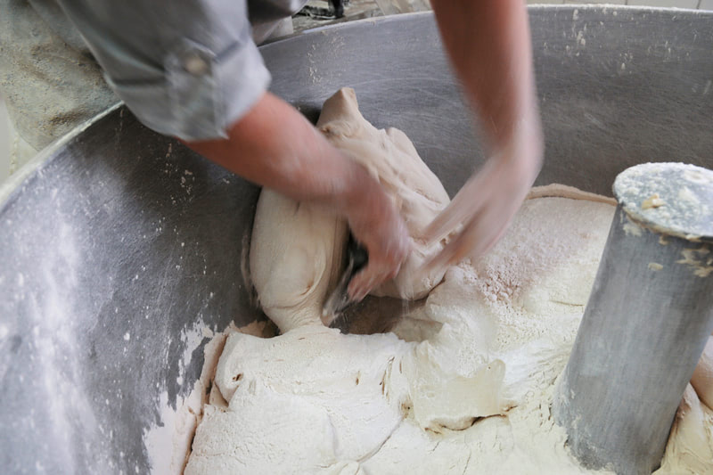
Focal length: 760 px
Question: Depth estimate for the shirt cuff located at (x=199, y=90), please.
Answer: around 0.890 meters

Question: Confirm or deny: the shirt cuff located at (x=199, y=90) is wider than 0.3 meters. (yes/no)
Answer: no

